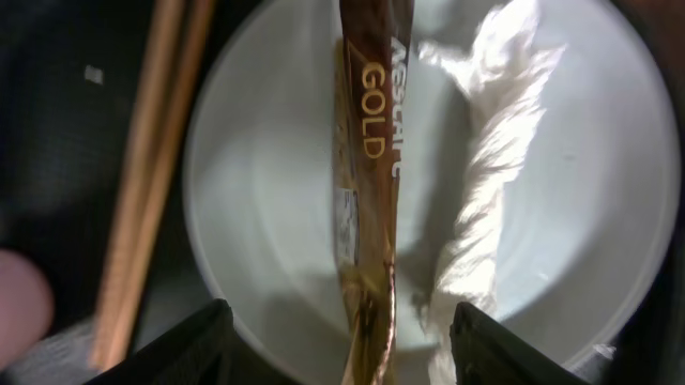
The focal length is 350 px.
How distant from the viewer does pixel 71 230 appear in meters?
0.18

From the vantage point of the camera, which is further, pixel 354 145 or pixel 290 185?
pixel 290 185

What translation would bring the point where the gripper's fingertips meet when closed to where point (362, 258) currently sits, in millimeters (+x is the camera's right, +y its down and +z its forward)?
(10, -7, 51)

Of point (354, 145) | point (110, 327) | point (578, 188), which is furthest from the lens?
point (110, 327)

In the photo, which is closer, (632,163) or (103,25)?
(632,163)

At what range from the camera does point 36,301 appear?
17.1 centimetres

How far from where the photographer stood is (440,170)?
0.529ft

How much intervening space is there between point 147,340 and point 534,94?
0.728 ft

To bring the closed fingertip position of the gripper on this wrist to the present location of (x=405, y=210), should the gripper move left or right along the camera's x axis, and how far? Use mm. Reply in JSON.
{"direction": "right", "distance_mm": 31}

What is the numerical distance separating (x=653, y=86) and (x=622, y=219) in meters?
0.05

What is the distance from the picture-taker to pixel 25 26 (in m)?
0.17

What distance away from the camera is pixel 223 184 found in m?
0.16

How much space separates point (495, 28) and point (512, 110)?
0.122 ft

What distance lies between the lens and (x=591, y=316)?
146mm

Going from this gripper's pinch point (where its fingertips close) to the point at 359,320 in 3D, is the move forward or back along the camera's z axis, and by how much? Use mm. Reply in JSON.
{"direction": "forward", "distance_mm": 56}

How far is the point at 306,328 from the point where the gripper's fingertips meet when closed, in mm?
80

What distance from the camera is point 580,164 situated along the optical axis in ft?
0.50

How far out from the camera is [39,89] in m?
0.17

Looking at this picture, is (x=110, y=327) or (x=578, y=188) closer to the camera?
(x=578, y=188)

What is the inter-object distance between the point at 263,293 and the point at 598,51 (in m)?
0.17

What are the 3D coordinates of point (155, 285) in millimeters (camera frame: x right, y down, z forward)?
(-96, 49, 181)

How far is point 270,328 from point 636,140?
0.570 feet

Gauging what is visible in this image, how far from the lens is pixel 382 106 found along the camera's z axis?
127 millimetres

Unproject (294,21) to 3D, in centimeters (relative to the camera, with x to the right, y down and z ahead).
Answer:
(-1.9, -7.2, 14.7)

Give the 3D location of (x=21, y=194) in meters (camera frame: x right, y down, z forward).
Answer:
(-0.168, 0.002, 0.183)

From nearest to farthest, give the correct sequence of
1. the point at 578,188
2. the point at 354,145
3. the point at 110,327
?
the point at 354,145 → the point at 578,188 → the point at 110,327

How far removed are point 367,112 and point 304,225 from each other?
0.07 meters
